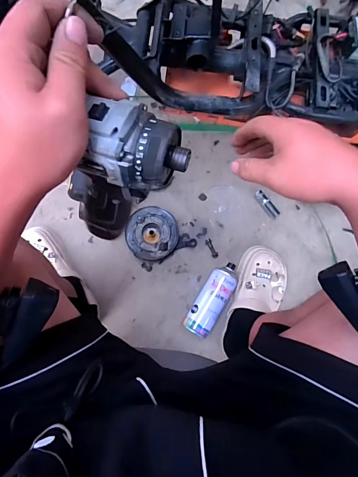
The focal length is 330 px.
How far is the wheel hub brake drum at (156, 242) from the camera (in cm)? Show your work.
Opposite edges: (127, 246), (177, 221)
Real size ≈ 13.8 cm
Size in pixels = sqrt((177 - 127)^2 + (246 - 221)^2) = 56 px
Distance = focal length * real size / size in pixels = 330 * 13.8 / 56 = 81.3 cm
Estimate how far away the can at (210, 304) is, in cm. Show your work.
Opposite edges: (233, 264), (192, 333)
Real size ≈ 19.2 cm
Size in pixels = sqrt((233 - 192)^2 + (333 - 264)^2) = 80 px
Distance = focal length * real size / size in pixels = 330 * 19.2 / 80 = 79.2 cm
